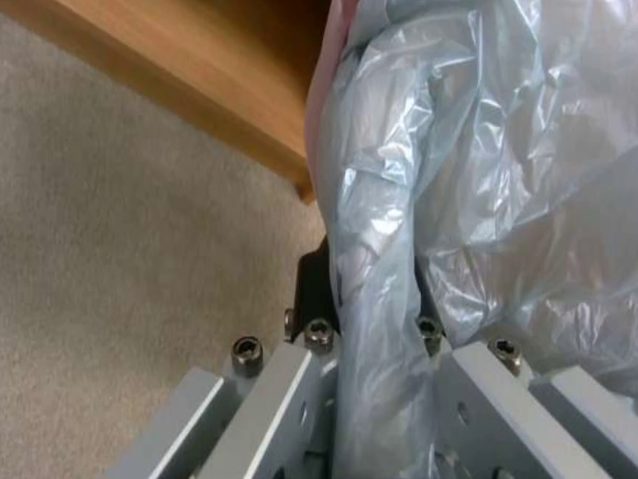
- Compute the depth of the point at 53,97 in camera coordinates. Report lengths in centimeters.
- About 34.3cm from the camera.
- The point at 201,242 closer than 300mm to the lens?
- No.
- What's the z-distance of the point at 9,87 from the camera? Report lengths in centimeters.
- The depth is 32.5cm.
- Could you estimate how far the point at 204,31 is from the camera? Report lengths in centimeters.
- About 37.6cm from the camera.
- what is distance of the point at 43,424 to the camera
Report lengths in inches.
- About 11.4in.
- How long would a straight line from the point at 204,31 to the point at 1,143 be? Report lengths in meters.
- 0.201m
